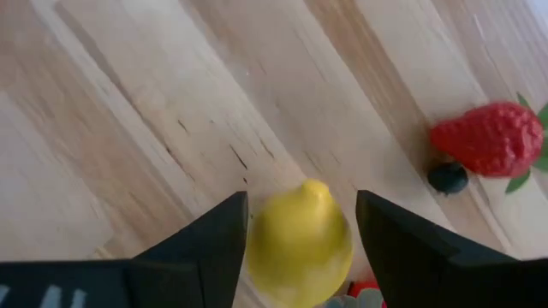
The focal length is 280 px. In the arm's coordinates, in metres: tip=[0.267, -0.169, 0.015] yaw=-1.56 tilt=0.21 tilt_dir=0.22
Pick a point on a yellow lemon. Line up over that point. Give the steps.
Yellow lemon: at (299, 244)
Where the gripper would land: (306, 203)
Error right in the picture ≈ -0.003 m
Error up in the picture ≈ -0.011 m
Picture right, in the arm's axes = (cos(yaw), sin(yaw)) = (cos(-1.56), sin(-1.56)) = (0.011, -1.000)
Picture up, in the arm's axes = (-sin(yaw), cos(yaw)) = (1.000, 0.011)
Move = error right · picture right + error up · picture up = -0.003 · (0.011, -1.000) + (-0.011) · (1.000, 0.011) = (-0.011, 0.003) m
New position = tip + move = (0.267, -0.169) + (-0.011, 0.003) = (0.256, -0.166) m
Length of the move = √((-0.011)² + 0.003²) = 0.011 m
Lined up before the move (within 0.02 m)? 0.011 < 0.02, so yes
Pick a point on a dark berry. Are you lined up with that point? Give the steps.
Dark berry: at (448, 178)
Where the gripper would land: (306, 203)
Error right in the picture ≈ 0.064 m
Error up in the picture ≈ 0.006 m
Picture right, in the arm's axes = (cos(yaw), sin(yaw)) = (cos(-1.56), sin(-1.56)) = (0.011, -1.000)
Picture up, in the arm's axes = (-sin(yaw), cos(yaw)) = (1.000, 0.011)
Move = error right · picture right + error up · picture up = 0.064 · (0.011, -1.000) + 0.006 · (1.000, 0.011) = (0.007, -0.064) m
New position = tip + move = (0.267, -0.169) + (0.007, -0.064) = (0.274, -0.233) m
Length of the move = √(0.007² + (-0.064)²) = 0.064 m
Lined up (within 0.02 m)? 0.064 ≥ 0.02, so no
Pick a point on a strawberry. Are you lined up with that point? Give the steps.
Strawberry: at (488, 136)
Where the gripper would land: (306, 203)
Error right in the picture ≈ 0.068 m
Error up in the picture ≈ 0.027 m
Picture right, in the arm's axes = (cos(yaw), sin(yaw)) = (cos(-1.56), sin(-1.56)) = (0.011, -1.000)
Picture up, in the arm's axes = (-sin(yaw), cos(yaw)) = (1.000, 0.011)
Move = error right · picture right + error up · picture up = 0.068 · (0.011, -1.000) + 0.027 · (1.000, 0.011) = (0.028, -0.068) m
New position = tip + move = (0.267, -0.169) + (0.028, -0.068) = (0.295, -0.237) m
Length of the move = √(0.028² + (-0.068)²) = 0.074 m
Lined up (within 0.02 m)? 0.074 ≥ 0.02, so no
